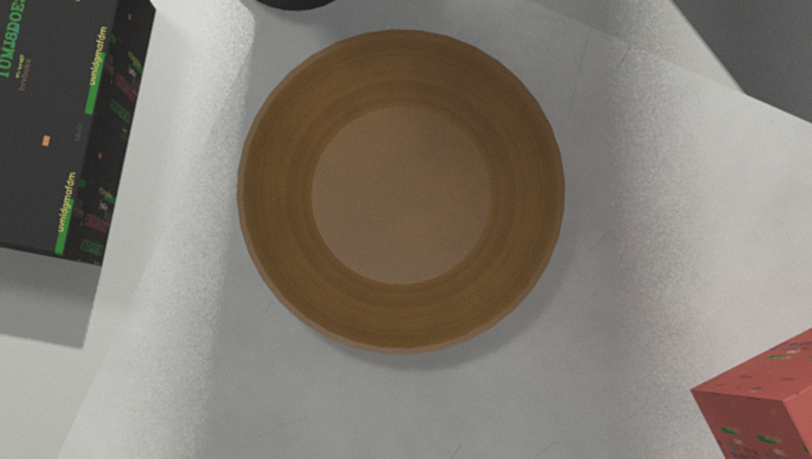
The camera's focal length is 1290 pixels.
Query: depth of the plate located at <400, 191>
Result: 0.637 meters from the camera.
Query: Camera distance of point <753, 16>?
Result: Close to 1.553 meters.
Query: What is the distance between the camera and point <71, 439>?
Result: Estimated at 0.629 meters.
